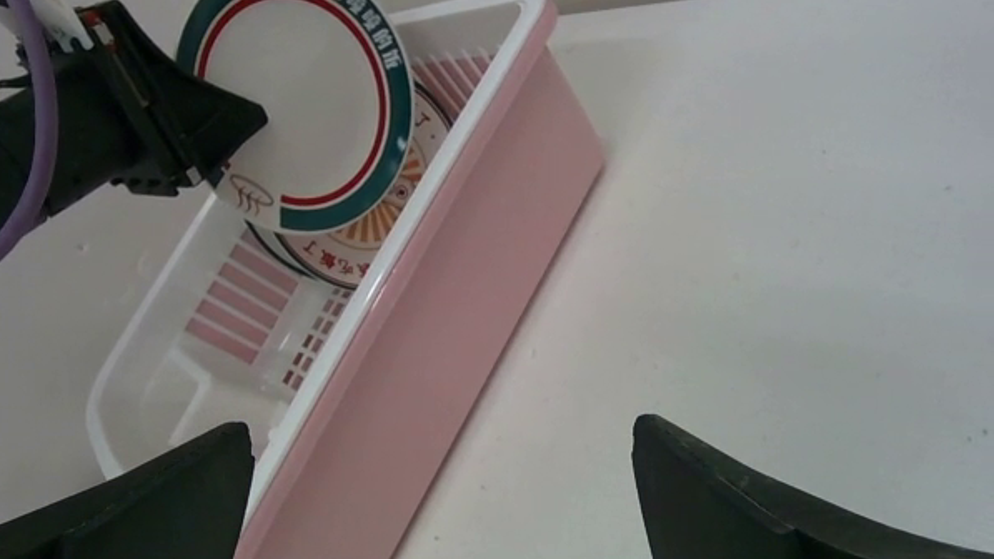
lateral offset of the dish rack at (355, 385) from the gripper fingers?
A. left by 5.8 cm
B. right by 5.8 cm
A.
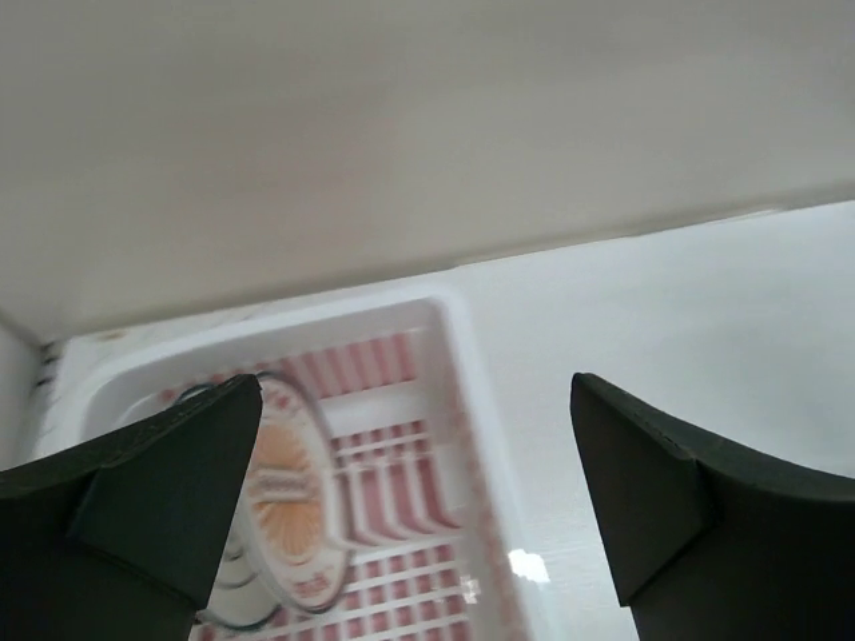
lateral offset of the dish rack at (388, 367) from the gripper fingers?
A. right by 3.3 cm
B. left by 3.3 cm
B.
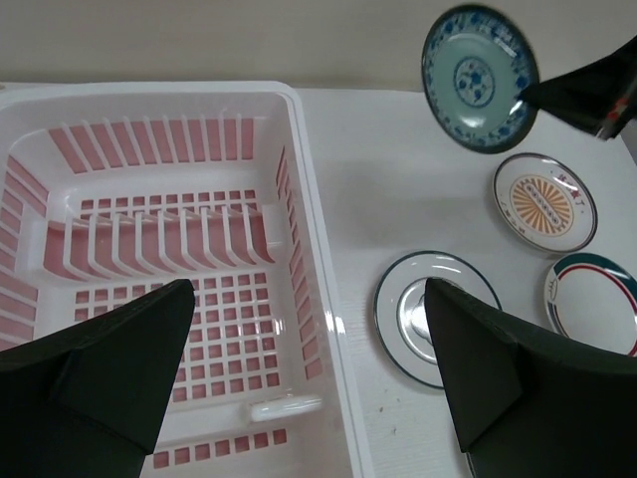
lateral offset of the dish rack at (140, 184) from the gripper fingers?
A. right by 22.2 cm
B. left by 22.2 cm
B.
